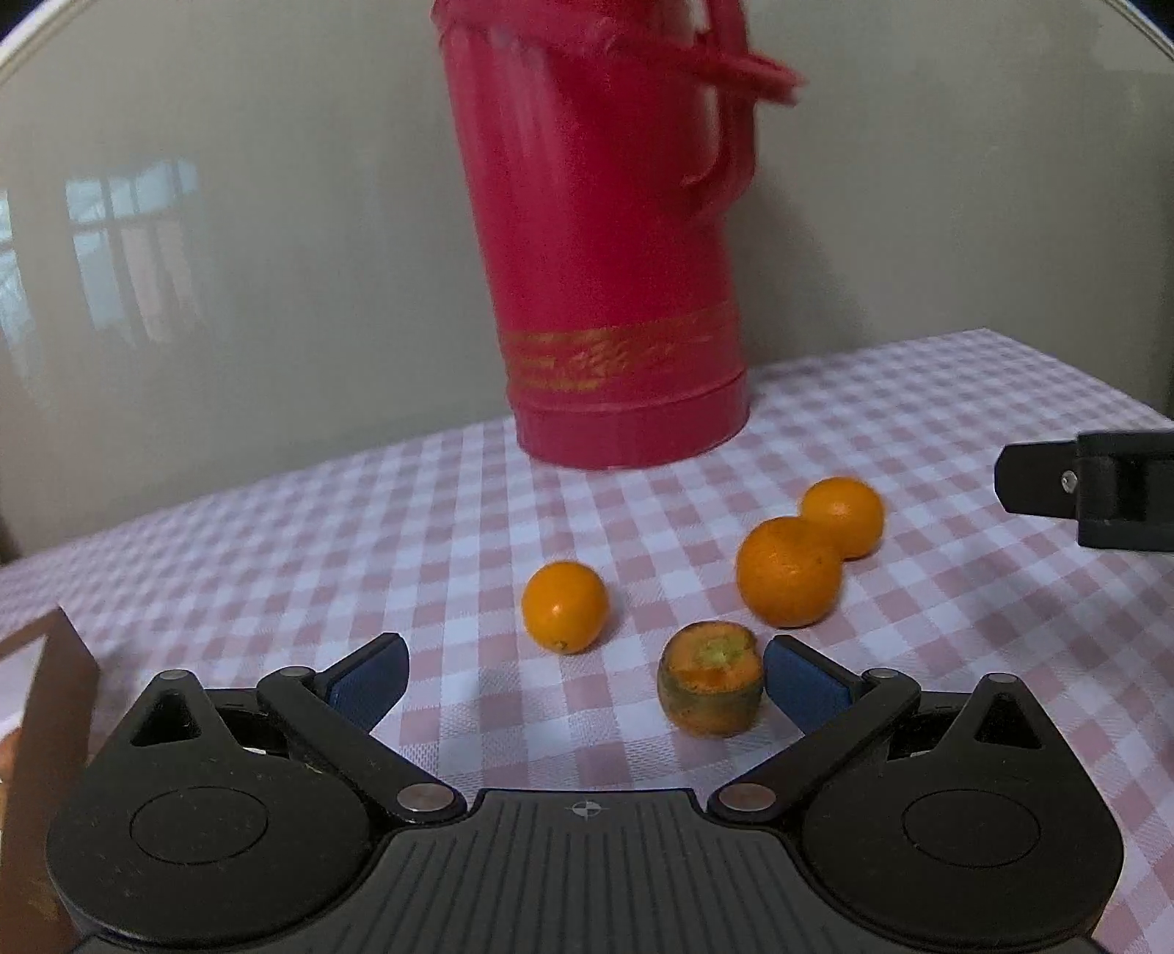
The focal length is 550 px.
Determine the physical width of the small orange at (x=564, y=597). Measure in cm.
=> I'd put it at 3 cm.
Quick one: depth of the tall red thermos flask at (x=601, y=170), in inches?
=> 9 in.
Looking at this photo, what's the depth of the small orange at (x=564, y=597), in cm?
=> Roughly 18 cm from the viewpoint.
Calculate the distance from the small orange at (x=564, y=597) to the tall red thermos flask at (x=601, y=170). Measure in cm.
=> Just about 19 cm.
